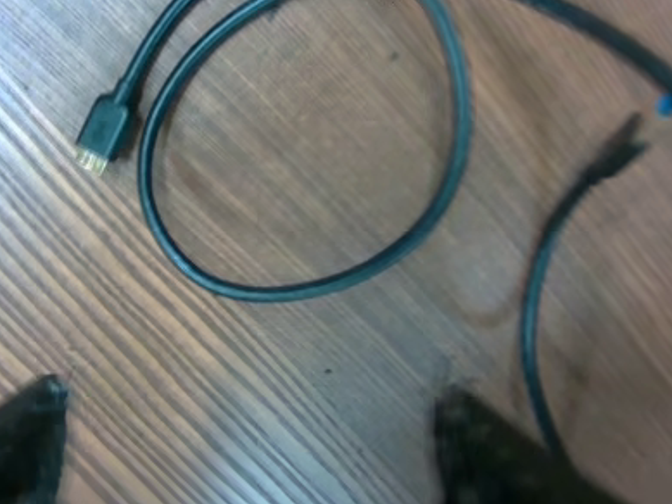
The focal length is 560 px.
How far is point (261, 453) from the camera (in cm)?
25.2
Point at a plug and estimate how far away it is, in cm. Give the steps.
Pixel: (106, 130)
Endpoints: (83, 124), (123, 144)
Size in pixels = √((123 − 83)² + (144 − 124)²) = 45 px
True size ≈ 1.6 cm
Distance from the camera = focal length × true size ÷ size in pixels = 560 × 1.6 ÷ 45 = 19.9 cm
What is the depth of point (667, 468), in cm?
25.9
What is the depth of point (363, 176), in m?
0.217
